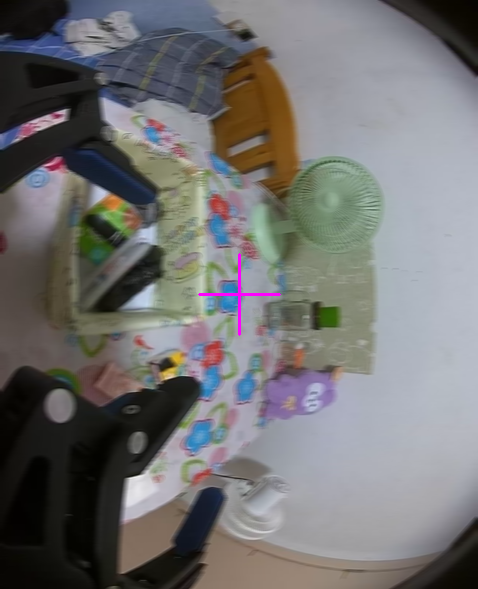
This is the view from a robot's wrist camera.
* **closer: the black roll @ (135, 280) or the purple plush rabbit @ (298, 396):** The black roll
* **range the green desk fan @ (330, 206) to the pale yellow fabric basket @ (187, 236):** 30.3 centimeters
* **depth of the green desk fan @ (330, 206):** 38.5 centimeters
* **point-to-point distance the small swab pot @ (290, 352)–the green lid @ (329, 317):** 16.2 centimeters
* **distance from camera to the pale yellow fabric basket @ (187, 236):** 26.8 centimeters
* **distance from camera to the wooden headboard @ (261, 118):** 67.6 centimeters
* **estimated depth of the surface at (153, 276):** 25.7 centimeters
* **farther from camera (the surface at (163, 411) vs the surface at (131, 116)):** The surface at (131, 116)
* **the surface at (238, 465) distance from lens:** 79.9 centimeters
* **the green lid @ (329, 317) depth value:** 49.4 centimeters
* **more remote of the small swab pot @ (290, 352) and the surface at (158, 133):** The small swab pot @ (290, 352)
